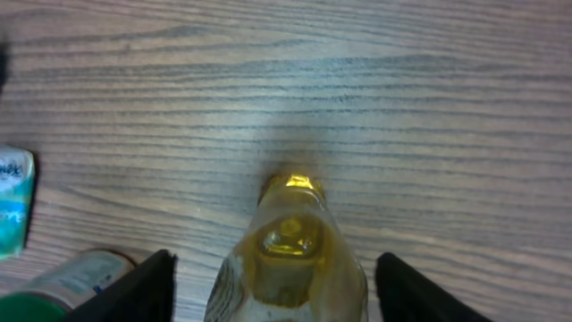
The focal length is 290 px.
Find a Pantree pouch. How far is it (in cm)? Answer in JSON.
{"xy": [16, 159], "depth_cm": 18.6}
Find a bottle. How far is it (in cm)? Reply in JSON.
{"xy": [290, 278], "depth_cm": 8.0}
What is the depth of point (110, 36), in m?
0.195
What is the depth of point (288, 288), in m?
0.078
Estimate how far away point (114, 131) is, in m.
0.199
